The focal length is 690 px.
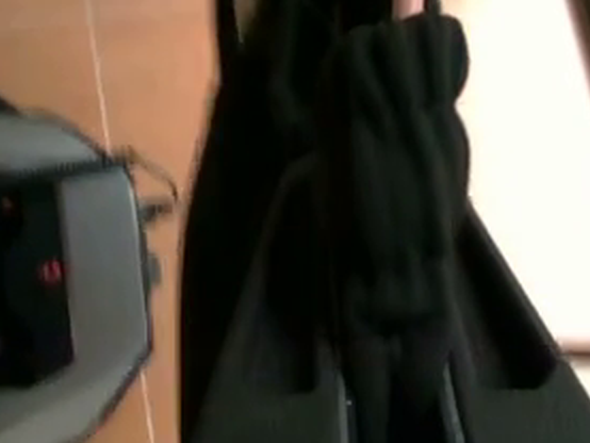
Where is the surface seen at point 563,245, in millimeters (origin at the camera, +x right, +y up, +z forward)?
(482, -44, 1212)

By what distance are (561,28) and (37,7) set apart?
3.187 ft

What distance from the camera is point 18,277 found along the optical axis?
0.965 meters

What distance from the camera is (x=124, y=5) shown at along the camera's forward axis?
1.281m

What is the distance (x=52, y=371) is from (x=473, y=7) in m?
0.953

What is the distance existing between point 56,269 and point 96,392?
0.585 feet

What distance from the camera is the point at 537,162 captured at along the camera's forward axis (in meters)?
1.224

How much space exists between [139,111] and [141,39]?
5.49 inches

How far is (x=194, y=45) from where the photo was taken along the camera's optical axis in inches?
50.39

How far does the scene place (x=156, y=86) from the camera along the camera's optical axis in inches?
49.82

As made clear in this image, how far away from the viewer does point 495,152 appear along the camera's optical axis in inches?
48.43

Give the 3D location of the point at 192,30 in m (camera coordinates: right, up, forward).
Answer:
(-0.191, 0.358, 1.283)

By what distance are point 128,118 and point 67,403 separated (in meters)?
0.539

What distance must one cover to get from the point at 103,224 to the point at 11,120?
204mm

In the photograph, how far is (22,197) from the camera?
98.1cm

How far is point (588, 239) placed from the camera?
120.9cm

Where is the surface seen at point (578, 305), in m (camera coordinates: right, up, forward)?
(0.505, -0.150, 1.204)

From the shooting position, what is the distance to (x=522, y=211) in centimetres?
122.0
